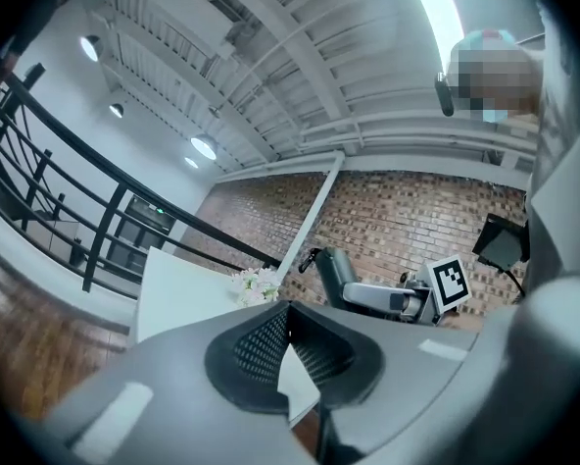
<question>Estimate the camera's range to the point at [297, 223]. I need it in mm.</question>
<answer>About 1830mm.</answer>
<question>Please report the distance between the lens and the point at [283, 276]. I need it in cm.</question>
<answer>About 141.5cm.</answer>
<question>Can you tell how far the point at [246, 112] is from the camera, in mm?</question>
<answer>About 2199mm.</answer>
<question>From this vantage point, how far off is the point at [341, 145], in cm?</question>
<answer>About 189.3cm.</answer>
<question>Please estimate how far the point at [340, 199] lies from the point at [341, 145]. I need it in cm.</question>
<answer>About 94.3cm.</answer>
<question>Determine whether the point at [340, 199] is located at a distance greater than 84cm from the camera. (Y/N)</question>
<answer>Y.</answer>
